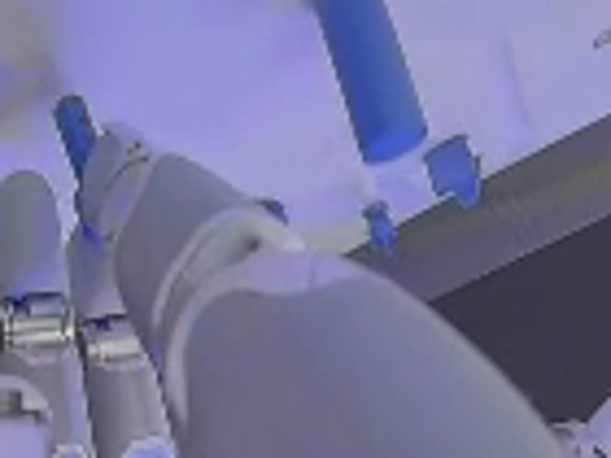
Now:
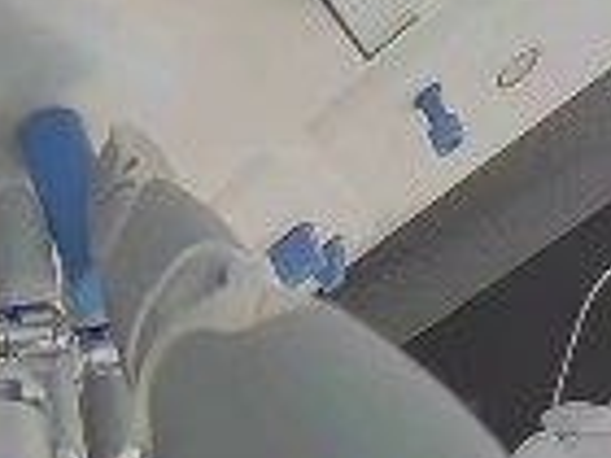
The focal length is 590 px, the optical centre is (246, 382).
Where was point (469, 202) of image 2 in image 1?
[584, 150]
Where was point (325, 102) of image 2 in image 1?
[533, 18]
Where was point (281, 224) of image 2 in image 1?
[448, 127]
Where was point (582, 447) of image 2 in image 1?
out of view
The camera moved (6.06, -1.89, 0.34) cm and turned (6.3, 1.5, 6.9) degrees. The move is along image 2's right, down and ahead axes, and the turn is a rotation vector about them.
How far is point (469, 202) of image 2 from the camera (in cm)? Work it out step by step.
Match in image 1: (584, 150)
Lens distortion: too large to triangulate
Depth by eye ~ 39.0 cm
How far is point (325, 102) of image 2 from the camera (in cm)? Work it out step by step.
Match in image 1: (533, 18)
Lens distortion: too large to triangulate
Depth by eye ~ 19.6 cm
